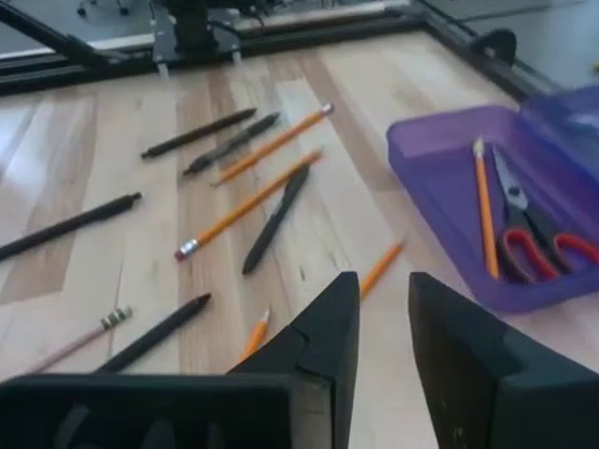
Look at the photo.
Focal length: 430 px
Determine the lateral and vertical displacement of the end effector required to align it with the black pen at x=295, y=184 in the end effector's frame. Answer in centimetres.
left: 5.6, down: 5.9
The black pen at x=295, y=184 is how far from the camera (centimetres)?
40.3
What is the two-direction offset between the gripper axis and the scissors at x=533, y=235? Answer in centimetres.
right: 13.9, down: 7.9
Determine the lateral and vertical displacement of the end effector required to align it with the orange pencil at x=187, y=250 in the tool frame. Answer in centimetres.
left: 13.7, down: 9.3
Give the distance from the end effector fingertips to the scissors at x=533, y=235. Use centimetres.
26.9
